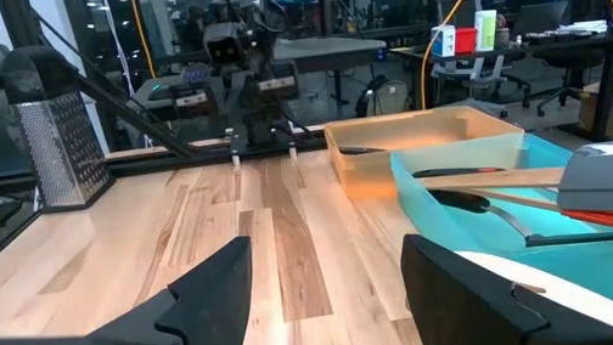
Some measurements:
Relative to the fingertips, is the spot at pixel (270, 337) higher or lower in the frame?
lower
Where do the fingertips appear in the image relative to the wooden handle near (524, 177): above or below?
below
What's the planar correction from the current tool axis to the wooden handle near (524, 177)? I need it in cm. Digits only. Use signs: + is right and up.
+19.4, -6.4
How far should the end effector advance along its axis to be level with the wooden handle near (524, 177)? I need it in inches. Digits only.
9.4
